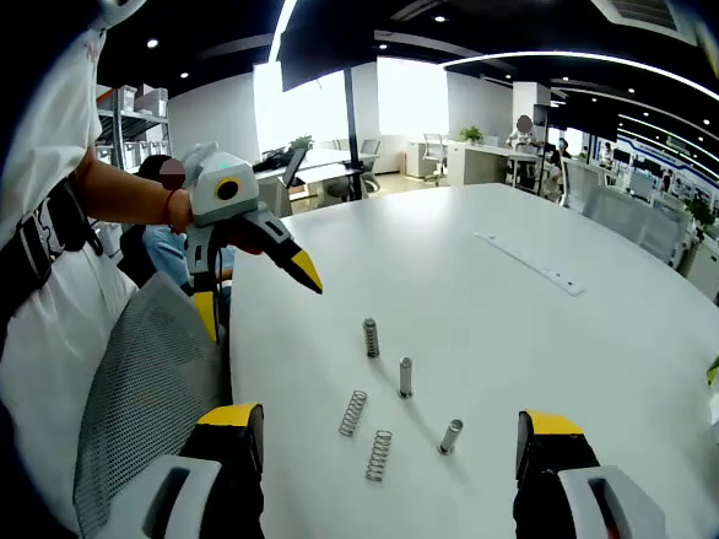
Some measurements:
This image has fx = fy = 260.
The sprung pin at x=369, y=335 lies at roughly 11.8 inches from the camera.
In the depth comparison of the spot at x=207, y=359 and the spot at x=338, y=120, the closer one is the spot at x=207, y=359.
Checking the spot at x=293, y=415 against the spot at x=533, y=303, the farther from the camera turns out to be the spot at x=533, y=303.
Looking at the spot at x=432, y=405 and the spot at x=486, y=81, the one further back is the spot at x=486, y=81.
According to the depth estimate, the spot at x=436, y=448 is 7.9 inches from the camera.
